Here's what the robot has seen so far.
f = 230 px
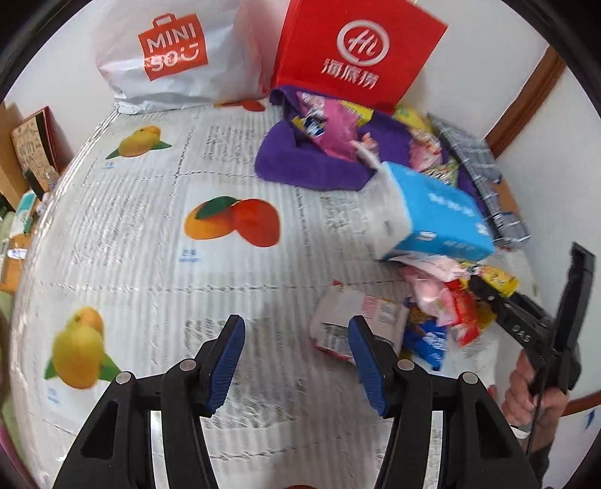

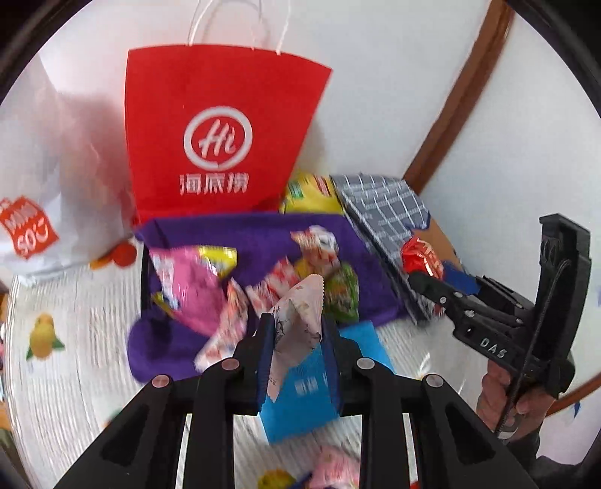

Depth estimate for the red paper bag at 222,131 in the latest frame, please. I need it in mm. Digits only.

230

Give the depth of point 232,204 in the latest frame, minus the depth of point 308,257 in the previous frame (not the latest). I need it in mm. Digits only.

132

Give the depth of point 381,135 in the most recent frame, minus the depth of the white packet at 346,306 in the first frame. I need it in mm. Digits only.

302

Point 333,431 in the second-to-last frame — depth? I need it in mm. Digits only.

127

